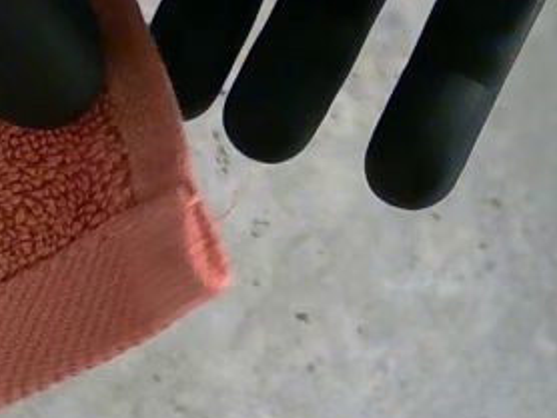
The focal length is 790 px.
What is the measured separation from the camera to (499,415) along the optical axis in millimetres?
926

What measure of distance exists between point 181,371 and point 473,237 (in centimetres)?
38.1

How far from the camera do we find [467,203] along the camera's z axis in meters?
0.884

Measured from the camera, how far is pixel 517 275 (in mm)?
938

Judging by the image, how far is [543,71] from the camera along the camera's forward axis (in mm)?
958

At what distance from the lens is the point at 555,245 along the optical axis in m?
0.979

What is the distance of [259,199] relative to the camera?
0.720 m

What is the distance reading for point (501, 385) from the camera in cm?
92.5

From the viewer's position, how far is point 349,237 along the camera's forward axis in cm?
78.6

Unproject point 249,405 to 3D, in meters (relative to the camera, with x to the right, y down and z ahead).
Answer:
(-0.028, 0.176, 0.717)

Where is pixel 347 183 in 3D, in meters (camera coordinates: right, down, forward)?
(0.065, -0.026, 0.783)

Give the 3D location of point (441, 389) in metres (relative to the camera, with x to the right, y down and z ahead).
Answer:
(0.168, 0.189, 0.867)

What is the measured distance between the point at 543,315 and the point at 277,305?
1.273 feet

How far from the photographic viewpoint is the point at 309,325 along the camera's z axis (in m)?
0.756
